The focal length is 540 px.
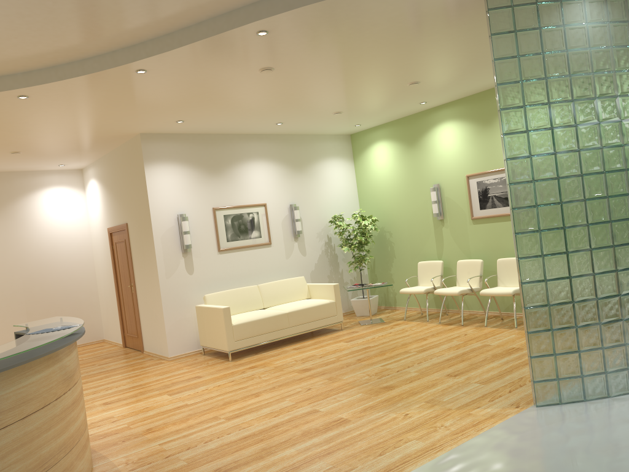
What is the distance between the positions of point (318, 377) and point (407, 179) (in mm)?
4483

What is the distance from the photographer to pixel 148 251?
816 cm

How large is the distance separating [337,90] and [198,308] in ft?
12.1

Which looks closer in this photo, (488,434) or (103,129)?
(488,434)

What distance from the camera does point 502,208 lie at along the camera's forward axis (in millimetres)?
7987

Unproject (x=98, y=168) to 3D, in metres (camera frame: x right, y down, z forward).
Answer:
(-3.83, -1.19, 9.66)

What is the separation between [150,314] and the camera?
8383 millimetres

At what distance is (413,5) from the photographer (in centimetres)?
444

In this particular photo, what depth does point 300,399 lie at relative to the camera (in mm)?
5365

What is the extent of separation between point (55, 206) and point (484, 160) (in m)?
7.67

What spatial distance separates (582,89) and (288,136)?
5.82m

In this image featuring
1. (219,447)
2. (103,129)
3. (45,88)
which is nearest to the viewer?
(219,447)

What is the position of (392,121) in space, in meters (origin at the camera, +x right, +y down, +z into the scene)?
(1.36, -1.99, 9.54)

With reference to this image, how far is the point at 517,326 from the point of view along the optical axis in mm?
7357

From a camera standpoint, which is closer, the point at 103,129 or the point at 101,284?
the point at 103,129

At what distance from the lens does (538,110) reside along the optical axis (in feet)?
14.2

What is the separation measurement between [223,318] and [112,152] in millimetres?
3642

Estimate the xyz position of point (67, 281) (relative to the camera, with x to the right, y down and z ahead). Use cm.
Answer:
(-462, 86, 1019)

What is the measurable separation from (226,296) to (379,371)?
10.1 ft

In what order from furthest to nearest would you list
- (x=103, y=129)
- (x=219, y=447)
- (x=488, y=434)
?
(x=103, y=129) > (x=219, y=447) > (x=488, y=434)

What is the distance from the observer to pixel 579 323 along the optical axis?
435cm

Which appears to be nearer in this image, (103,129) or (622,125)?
(622,125)

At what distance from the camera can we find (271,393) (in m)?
5.67
